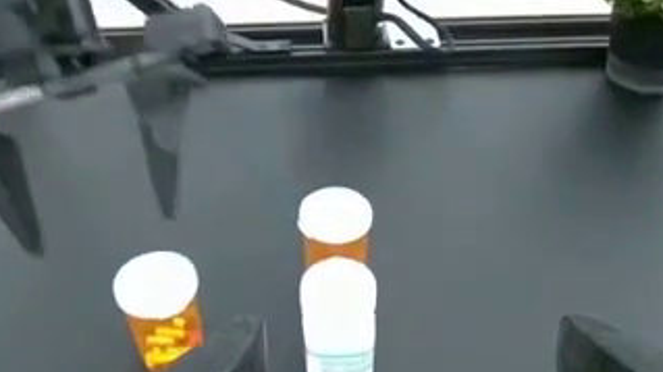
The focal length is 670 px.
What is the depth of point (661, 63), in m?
0.61
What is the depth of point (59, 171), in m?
0.55
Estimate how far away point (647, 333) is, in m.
0.44
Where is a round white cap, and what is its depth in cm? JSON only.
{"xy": [339, 287], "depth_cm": 35.1}
